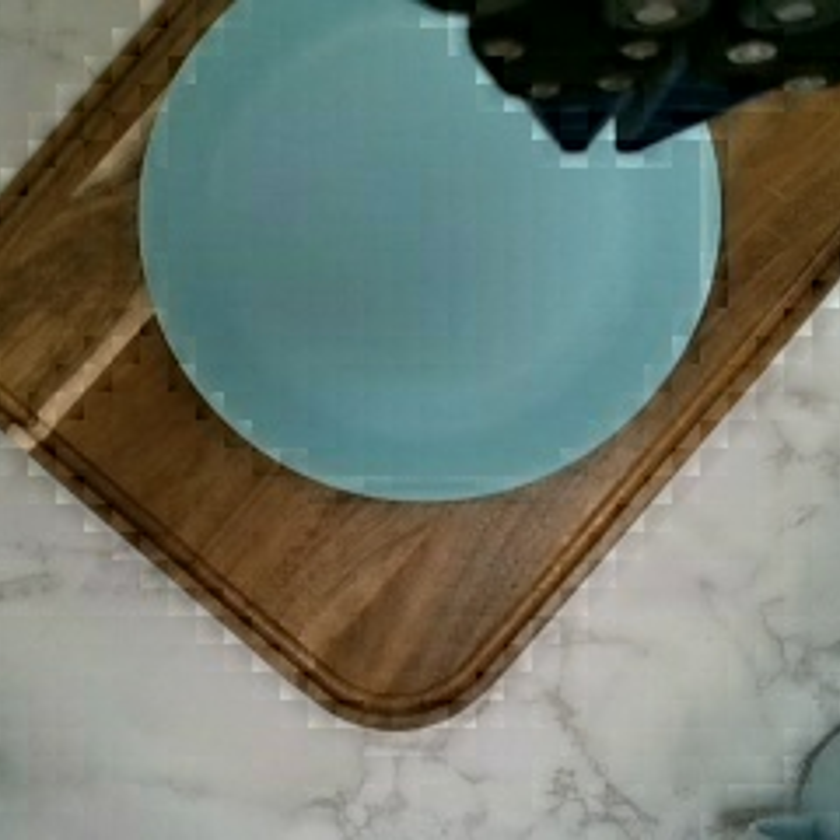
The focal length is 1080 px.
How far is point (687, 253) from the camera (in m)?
0.465
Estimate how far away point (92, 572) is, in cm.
49.3
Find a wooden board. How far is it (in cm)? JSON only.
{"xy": [390, 596], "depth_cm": 48.2}
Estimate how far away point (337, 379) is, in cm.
47.7
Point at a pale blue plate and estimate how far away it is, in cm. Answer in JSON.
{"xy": [432, 281], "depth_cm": 48.1}
